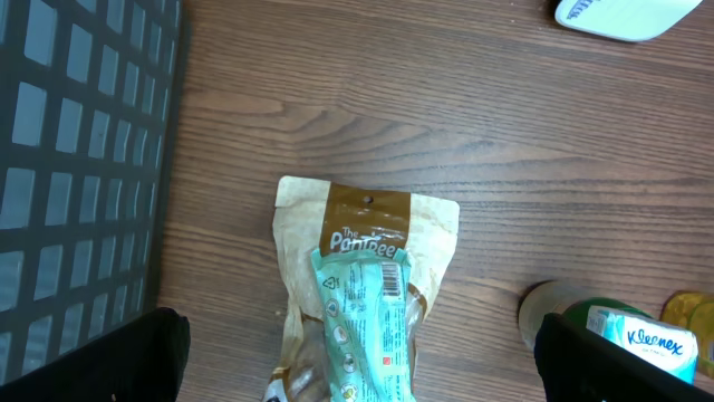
(1) How far should the end effector advance along its axis to be level with the yellow bottle? Use centimeters.
Solution: approximately 15.3 cm
(2) Left or right of the gripper: the yellow bottle?
Solution: right
